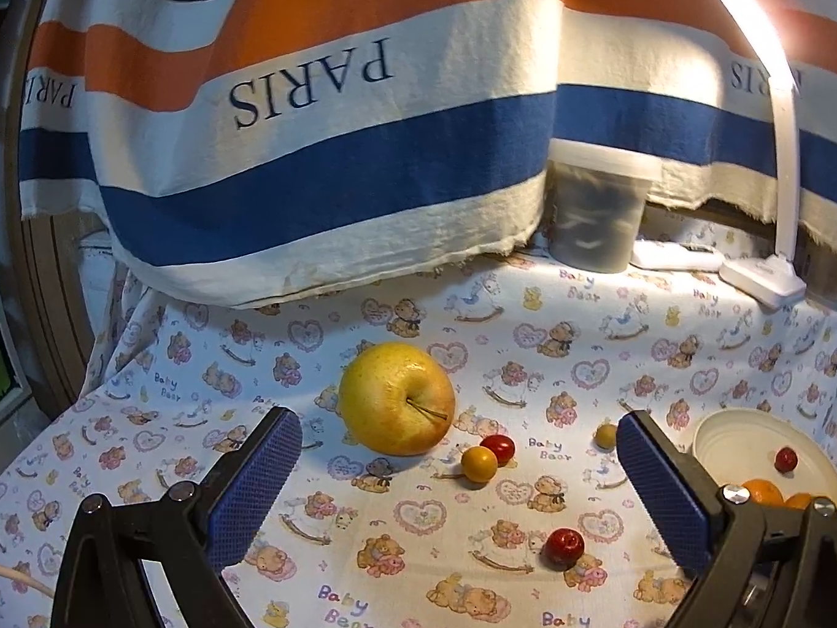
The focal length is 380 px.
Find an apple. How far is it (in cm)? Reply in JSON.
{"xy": [398, 399], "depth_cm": 25.9}
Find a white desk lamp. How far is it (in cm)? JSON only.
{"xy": [765, 279], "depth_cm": 29.0}
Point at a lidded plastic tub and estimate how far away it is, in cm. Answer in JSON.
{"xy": [596, 212], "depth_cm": 29.3}
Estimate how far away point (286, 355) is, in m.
0.335
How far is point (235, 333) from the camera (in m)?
0.329
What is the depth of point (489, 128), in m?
0.235
